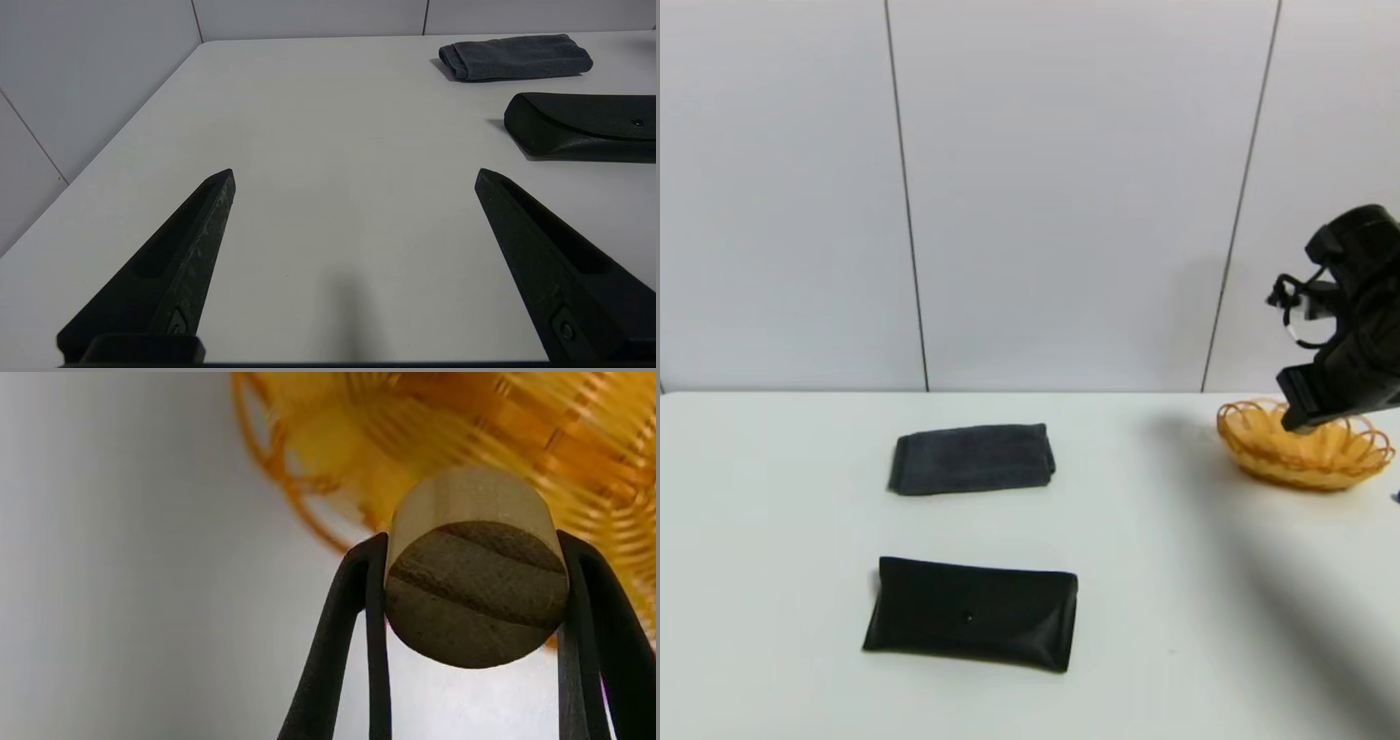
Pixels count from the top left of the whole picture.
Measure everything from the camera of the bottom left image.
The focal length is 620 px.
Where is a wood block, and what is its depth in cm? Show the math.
Location: (476, 593)
Endpoints: (476, 466), (476, 669)
Apparent span = 669 - 466 = 203 px
True span ≈ 3.5 cm
Distance = focal length · true span / apparent span = 620 · 3.5 / 203 = 10.7 cm
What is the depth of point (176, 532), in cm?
20.5
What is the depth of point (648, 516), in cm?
19.1
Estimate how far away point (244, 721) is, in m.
0.221
